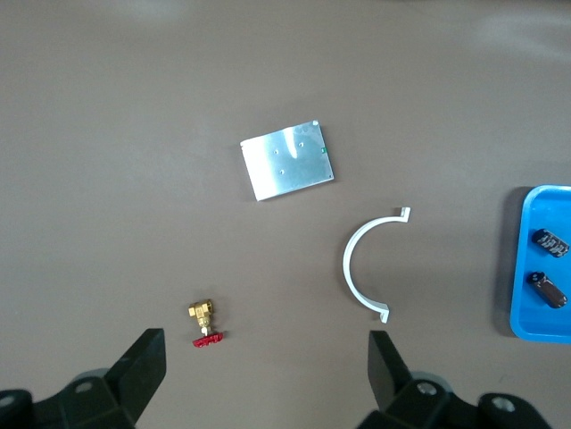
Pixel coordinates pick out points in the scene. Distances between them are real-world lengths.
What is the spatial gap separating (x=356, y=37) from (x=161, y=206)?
442 mm

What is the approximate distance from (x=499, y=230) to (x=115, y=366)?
0.642 metres

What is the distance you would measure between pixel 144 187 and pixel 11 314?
33.8 cm

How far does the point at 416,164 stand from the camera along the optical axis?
593 mm

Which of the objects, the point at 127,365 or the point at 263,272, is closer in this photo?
the point at 127,365

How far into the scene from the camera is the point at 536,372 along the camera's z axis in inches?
24.15

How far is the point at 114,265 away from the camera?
613 mm

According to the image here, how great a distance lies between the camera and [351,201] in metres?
0.599

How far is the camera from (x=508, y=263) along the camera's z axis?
60.1 centimetres

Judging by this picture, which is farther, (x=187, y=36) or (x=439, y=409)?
(x=187, y=36)

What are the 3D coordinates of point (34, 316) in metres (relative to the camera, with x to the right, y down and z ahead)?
(-0.460, 0.178, 0.621)

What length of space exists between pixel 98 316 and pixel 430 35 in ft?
2.493

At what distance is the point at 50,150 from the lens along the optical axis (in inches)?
23.68

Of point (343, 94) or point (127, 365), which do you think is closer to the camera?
point (127, 365)

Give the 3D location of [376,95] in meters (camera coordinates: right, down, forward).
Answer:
(0.151, -0.209, 0.587)

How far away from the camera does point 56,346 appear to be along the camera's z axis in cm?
62.4

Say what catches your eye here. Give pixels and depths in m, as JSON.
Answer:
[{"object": "brass valve", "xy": [206, 323], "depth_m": 0.596}]

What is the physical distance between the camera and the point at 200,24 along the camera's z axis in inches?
22.98
